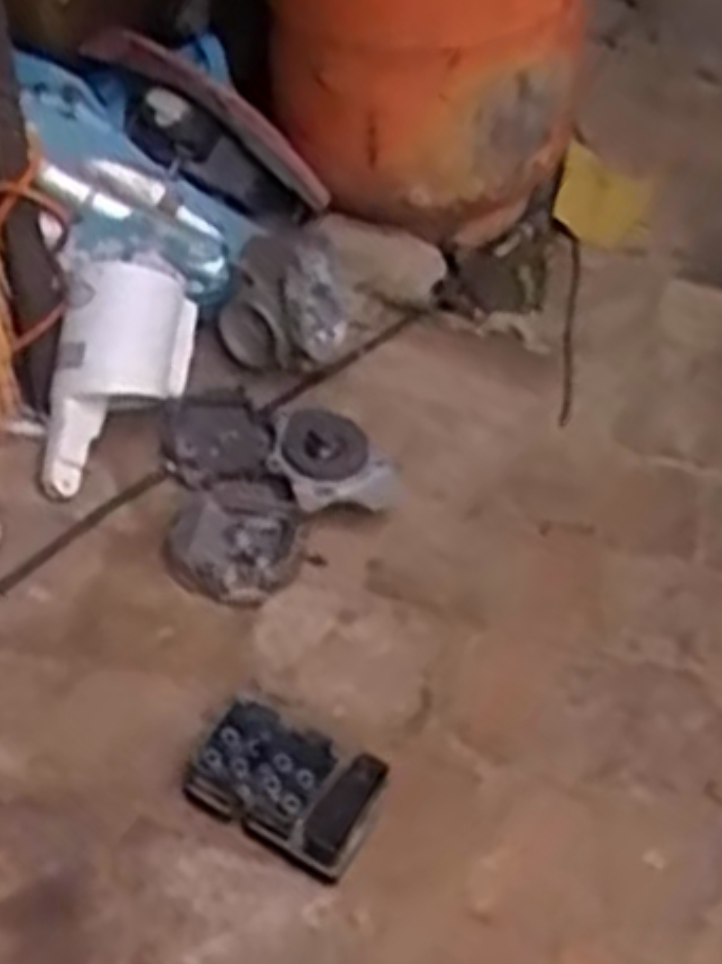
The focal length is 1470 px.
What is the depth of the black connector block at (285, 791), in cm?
98.6
